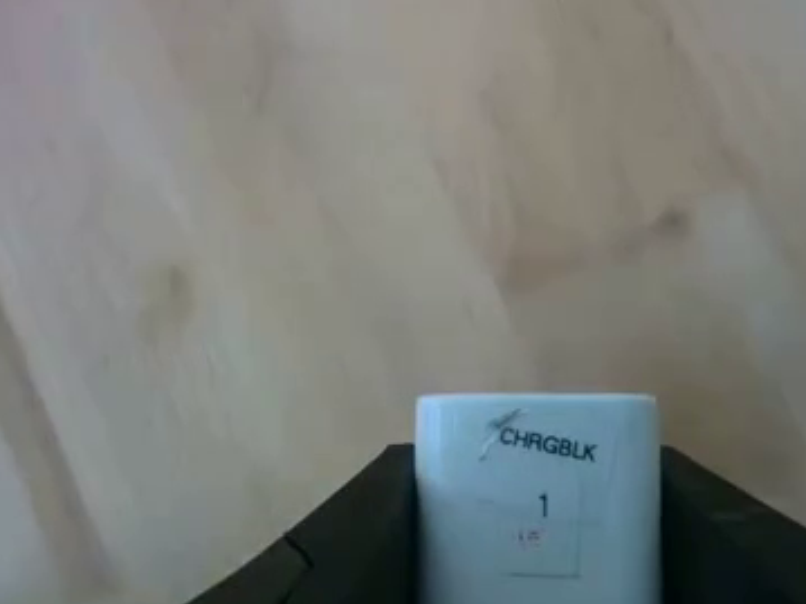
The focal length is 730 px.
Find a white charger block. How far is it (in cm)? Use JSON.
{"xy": [539, 548], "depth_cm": 8.8}
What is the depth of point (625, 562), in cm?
8.7
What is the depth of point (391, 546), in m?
0.08
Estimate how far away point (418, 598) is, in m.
0.09
